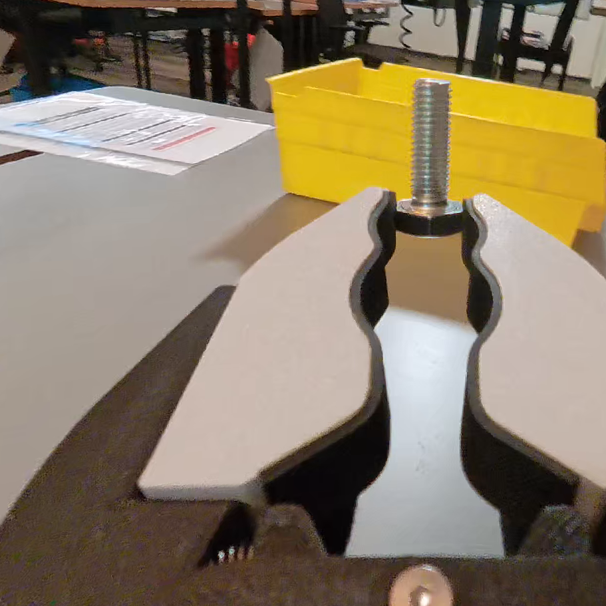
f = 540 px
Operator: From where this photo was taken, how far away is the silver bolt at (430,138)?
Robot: 11.8cm
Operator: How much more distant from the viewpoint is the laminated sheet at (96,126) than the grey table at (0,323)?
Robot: 32.4cm
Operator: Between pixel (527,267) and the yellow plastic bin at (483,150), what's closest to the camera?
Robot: pixel (527,267)
